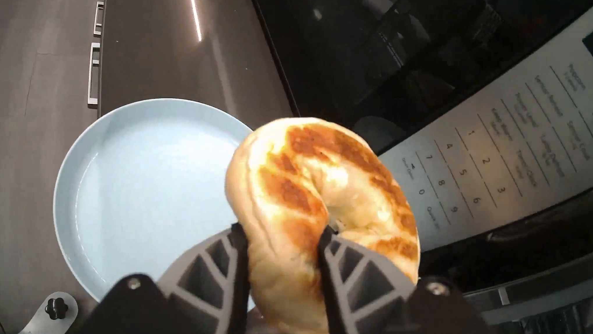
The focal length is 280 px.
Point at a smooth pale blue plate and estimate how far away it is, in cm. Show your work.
Pixel: (142, 194)
Edge pixels: (60, 248), (237, 119)
Span in pixels = √((237 - 60)² + (248 - 119)²) = 219 px
True span ≈ 17.5 cm
Depth = focal length × true span / span in pixels = 280 × 17.5 / 219 = 22.4 cm
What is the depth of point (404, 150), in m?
0.222
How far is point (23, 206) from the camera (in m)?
0.804
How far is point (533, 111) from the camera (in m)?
0.148
